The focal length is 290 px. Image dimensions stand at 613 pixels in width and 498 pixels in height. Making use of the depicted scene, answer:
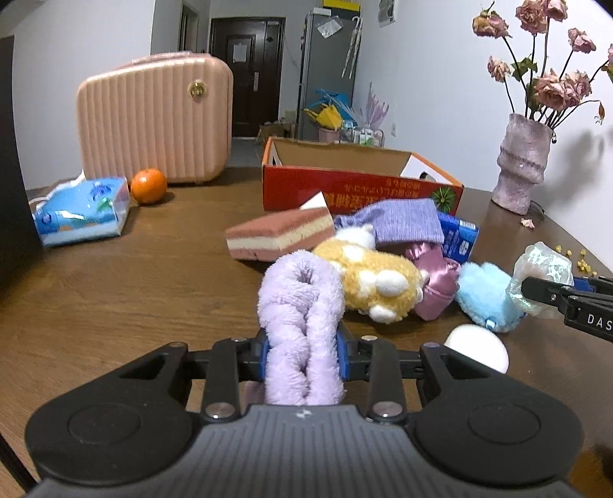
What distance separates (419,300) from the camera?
221mm

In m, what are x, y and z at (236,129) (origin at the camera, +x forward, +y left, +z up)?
(4.395, 1.148, 2.140)

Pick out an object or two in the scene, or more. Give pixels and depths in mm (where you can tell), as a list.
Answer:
- yellow plush toy [374, 289]: 216 mm
- fluffy purple loop band [301, 326]
- brown wooden tabletop [115, 290]: 249 mm

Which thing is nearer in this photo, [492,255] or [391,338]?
[391,338]

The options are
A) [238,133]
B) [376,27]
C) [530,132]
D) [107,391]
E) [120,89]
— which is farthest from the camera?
[238,133]

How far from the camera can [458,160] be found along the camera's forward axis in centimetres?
111.7

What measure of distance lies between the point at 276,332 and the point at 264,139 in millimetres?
4230

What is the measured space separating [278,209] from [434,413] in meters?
0.389

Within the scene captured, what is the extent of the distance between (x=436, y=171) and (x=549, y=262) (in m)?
0.374

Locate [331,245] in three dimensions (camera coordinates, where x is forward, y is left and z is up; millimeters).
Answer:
(239, -22, 9)

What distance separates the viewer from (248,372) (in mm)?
102

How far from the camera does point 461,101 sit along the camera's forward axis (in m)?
1.032

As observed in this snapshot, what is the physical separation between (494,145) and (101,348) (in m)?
1.241

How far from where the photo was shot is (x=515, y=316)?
0.743 feet

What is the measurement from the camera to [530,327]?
9.79 inches

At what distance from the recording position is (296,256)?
0.159m

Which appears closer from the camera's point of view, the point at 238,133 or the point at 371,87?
the point at 371,87

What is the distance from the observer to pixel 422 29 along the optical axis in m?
1.203
